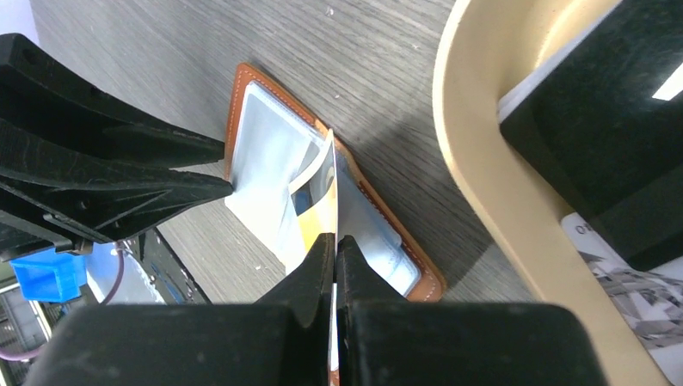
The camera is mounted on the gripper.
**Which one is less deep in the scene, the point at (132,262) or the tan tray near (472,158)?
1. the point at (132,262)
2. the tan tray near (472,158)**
2

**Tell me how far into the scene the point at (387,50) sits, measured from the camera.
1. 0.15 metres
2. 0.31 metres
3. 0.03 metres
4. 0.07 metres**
1

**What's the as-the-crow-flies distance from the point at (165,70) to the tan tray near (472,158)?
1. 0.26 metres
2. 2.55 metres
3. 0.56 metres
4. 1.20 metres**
1

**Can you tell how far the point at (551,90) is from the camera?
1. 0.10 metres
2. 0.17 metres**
1

